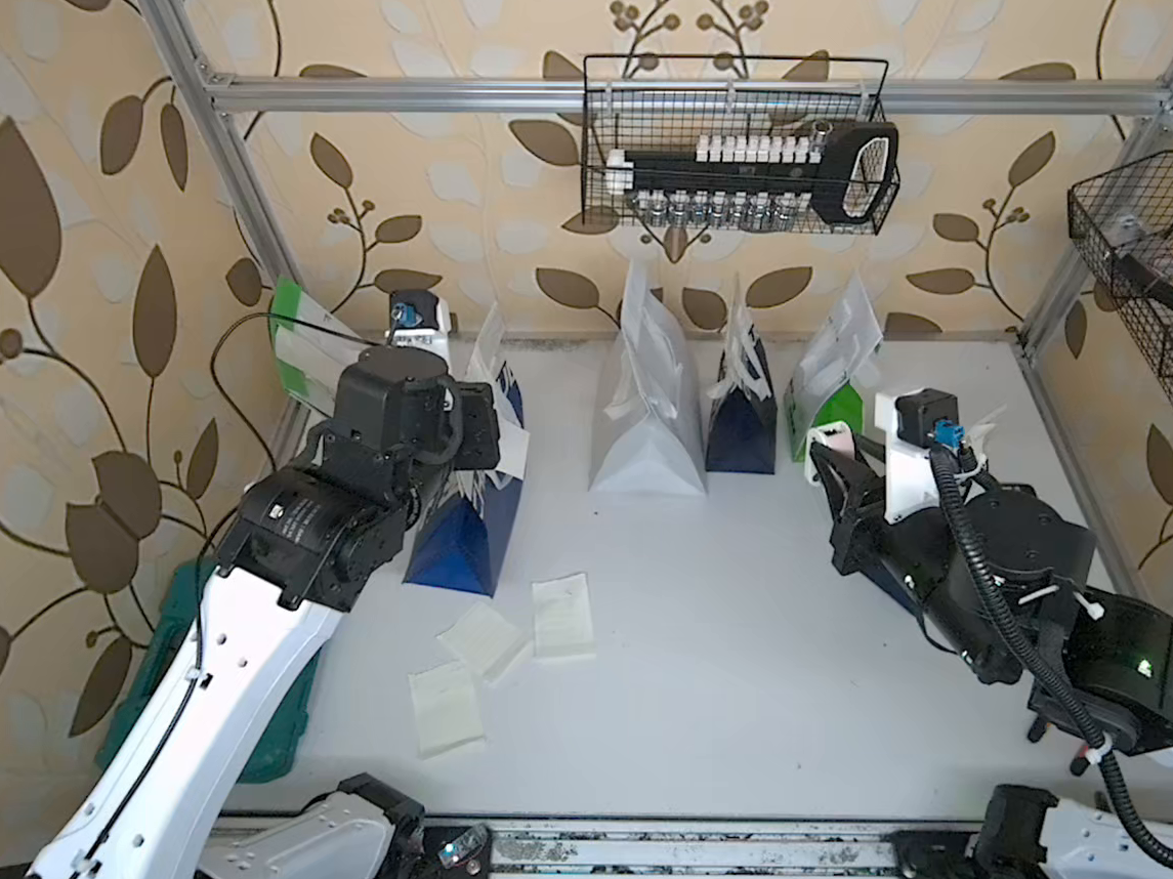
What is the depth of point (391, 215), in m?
1.091
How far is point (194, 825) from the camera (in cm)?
39.7
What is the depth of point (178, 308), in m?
0.922
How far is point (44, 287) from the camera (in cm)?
71.5
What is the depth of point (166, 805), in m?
0.384
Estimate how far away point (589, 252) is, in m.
1.142
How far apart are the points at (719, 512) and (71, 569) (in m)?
0.731
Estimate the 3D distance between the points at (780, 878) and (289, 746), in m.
0.527
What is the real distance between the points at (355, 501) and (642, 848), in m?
0.541
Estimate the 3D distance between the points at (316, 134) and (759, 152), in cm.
59.3
